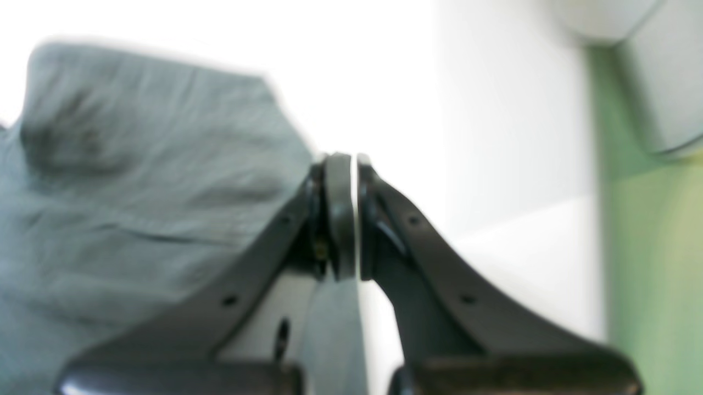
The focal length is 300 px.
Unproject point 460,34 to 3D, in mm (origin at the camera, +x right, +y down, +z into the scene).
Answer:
(88, -134, 245)

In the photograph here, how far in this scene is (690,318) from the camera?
178 mm

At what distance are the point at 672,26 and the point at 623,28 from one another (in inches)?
1.62

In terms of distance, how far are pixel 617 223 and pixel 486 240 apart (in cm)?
9.3

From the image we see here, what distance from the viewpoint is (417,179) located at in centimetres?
19.9

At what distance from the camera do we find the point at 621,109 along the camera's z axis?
0.751ft

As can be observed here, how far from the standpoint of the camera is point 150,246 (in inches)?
6.57

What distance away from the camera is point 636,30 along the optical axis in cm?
23.3

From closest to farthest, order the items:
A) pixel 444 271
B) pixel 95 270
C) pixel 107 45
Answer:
pixel 444 271 < pixel 95 270 < pixel 107 45

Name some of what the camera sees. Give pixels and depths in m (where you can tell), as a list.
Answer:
- box (658, 82): 0.216 m
- t-shirt (110, 192)
- table (494, 137): 0.214 m

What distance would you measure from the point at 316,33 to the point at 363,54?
4.2cm

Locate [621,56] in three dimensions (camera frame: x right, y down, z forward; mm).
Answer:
(222, -116, 244)

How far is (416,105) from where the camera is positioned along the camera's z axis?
219 millimetres

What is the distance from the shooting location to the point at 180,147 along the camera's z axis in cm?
18.6

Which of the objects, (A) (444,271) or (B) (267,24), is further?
(B) (267,24)

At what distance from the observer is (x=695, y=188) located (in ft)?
0.688

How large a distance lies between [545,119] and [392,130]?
0.116 m
